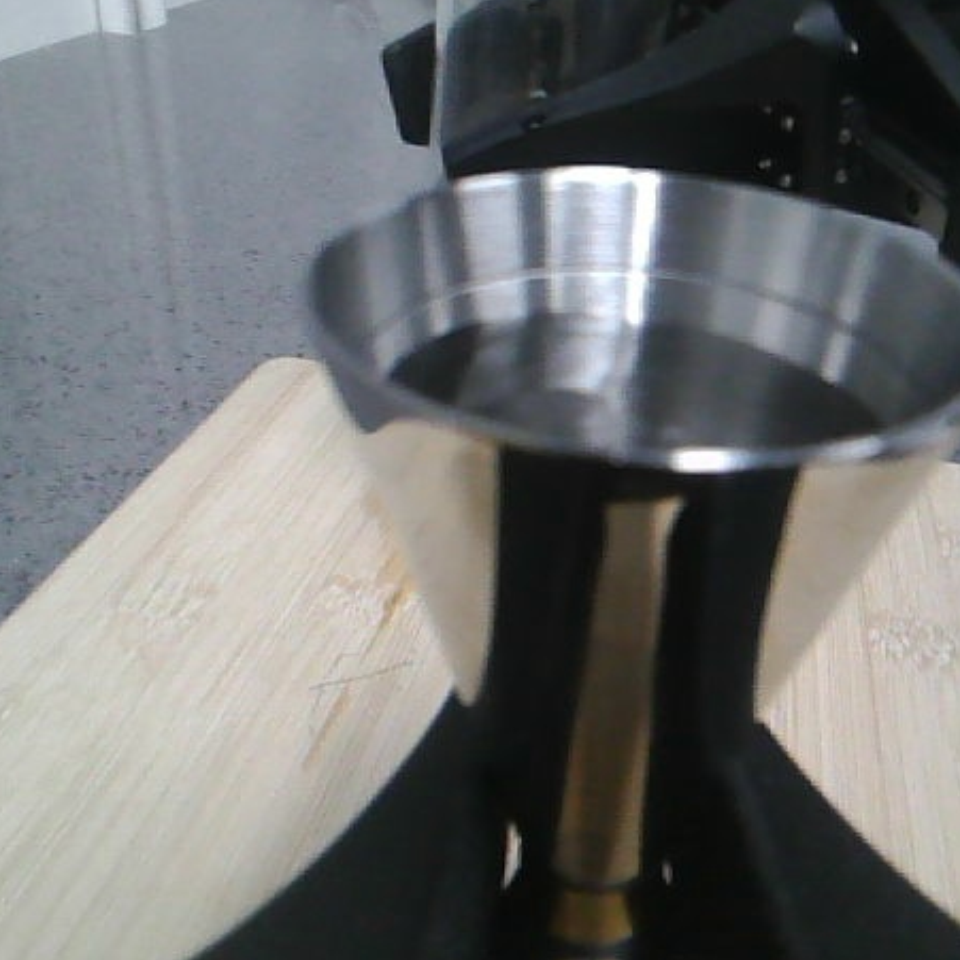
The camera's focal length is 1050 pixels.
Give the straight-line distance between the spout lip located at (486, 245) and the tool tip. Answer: Approximately 2.3in.
